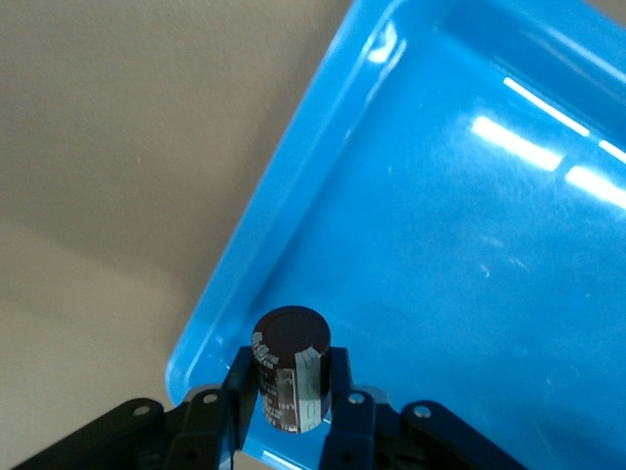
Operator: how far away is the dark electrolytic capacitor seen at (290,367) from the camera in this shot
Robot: Approximately 13.0 cm.
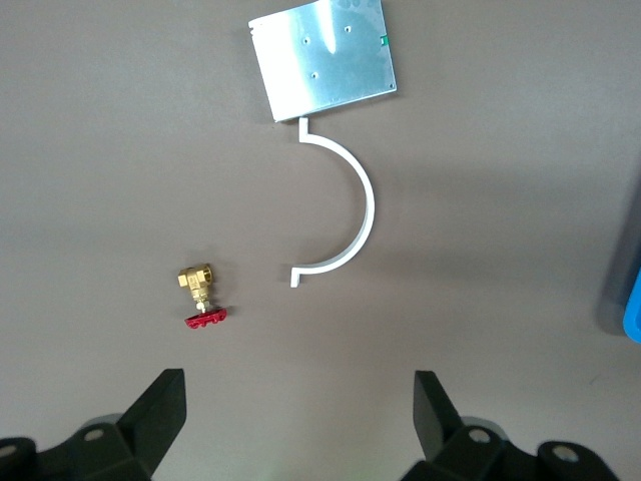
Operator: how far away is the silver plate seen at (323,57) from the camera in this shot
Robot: Approximately 38.8 cm.
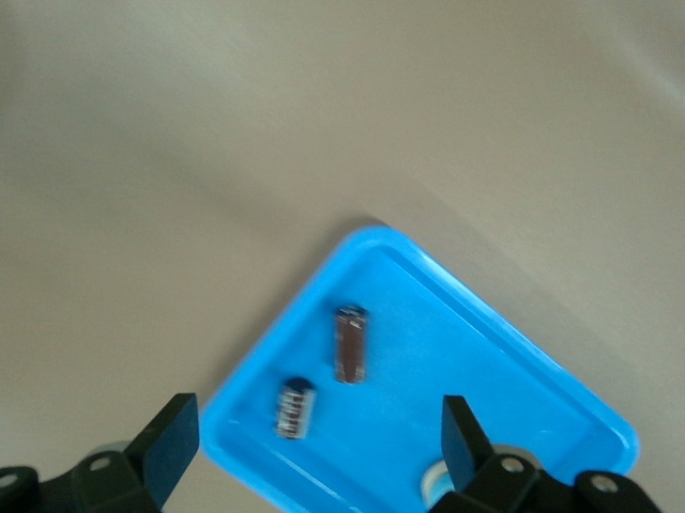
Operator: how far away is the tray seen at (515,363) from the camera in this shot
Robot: Approximately 37.8 cm.
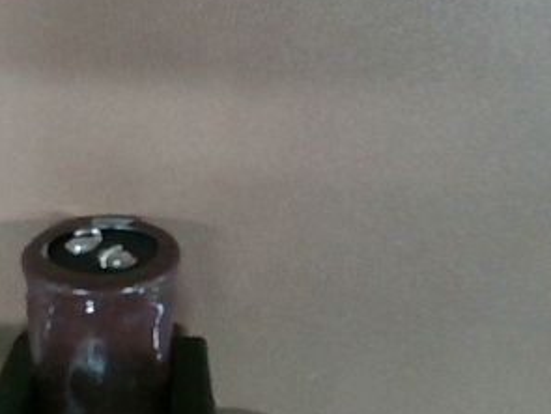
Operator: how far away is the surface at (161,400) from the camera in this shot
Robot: Approximately 14.3 cm.
